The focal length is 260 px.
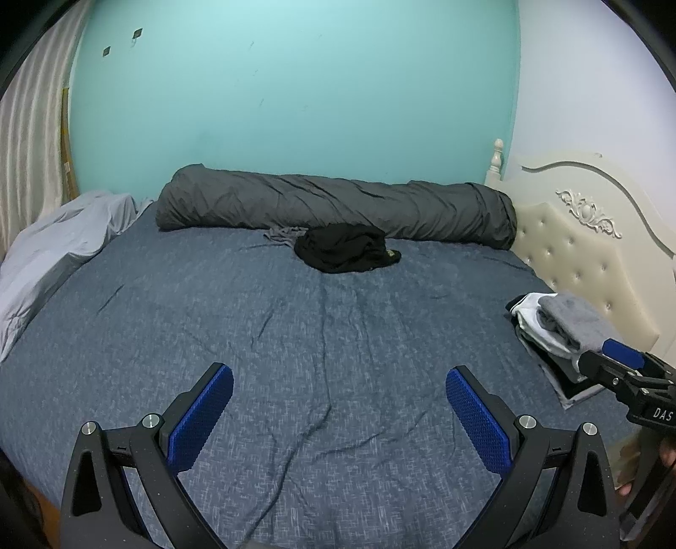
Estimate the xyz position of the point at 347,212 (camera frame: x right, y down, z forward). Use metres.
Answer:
(0.036, -0.308, 1.040)

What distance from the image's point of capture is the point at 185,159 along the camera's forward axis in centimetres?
107.1

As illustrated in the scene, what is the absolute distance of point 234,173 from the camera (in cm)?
104.9

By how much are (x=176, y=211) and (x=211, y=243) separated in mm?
252

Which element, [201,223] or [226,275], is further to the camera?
[201,223]

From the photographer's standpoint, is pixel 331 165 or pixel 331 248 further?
pixel 331 165

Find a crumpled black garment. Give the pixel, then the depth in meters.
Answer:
(344, 249), 0.860 meters

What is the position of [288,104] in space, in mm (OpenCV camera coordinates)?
(-238, -872, 999)

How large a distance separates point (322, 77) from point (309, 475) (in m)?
1.428

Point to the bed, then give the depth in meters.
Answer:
(296, 338), 0.581 meters

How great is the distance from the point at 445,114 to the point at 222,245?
124.3 centimetres

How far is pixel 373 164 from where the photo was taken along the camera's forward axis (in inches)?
47.08

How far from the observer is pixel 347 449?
38.1 cm

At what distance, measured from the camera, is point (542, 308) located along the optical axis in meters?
0.538

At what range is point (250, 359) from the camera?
1.671ft

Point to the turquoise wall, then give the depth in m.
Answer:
(296, 93), 0.974 m

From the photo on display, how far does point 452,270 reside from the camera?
0.924 m

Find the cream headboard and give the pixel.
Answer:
(592,245)

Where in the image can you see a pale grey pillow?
(55,254)

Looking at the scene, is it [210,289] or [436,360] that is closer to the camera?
[436,360]

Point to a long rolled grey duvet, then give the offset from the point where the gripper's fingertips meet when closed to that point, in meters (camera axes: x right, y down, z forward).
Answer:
(338,207), offset (0.001, -0.364, 0.913)

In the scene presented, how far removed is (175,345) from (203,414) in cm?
53.3

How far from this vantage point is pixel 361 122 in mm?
1077
